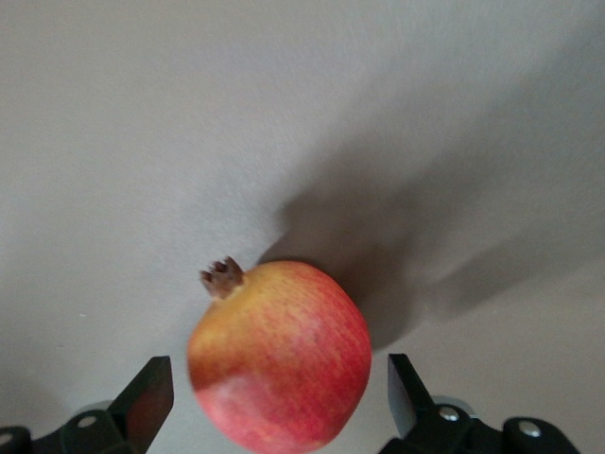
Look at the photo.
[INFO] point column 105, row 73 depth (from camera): 7 in.
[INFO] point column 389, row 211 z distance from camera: 6 in.
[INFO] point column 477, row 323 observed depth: 7 in.
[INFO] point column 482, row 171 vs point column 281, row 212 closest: Point column 482, row 171.
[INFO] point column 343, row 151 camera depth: 6 in.
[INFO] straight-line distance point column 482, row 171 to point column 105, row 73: 7 in.
